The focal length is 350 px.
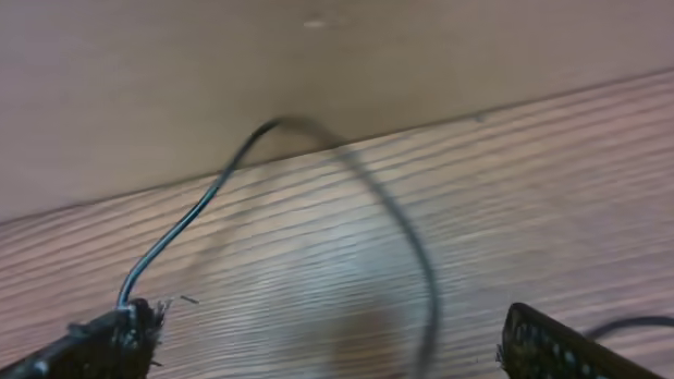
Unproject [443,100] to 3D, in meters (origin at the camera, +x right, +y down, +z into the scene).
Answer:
(0.071, -0.059, 0.235)

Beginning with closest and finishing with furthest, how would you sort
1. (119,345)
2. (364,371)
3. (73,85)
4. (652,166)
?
(119,345), (73,85), (364,371), (652,166)

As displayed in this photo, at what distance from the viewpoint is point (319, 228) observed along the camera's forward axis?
238mm

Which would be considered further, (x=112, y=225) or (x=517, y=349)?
(x=112, y=225)

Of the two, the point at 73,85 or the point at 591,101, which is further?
the point at 591,101

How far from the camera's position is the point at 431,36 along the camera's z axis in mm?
182

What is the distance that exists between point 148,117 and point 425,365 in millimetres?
211

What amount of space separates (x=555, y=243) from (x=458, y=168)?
0.249 ft

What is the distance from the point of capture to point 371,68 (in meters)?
0.194

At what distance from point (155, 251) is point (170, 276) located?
0.87 inches

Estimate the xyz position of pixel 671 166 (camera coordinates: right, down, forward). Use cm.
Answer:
(21.9, -1.5, 23.0)

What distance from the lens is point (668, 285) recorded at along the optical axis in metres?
0.208

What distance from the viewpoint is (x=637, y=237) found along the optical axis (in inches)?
8.58

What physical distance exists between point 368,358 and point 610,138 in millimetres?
218

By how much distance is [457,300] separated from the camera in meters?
0.216

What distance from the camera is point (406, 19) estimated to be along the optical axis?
168mm

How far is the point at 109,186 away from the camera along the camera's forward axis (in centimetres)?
24.6

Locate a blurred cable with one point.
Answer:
(208,197)
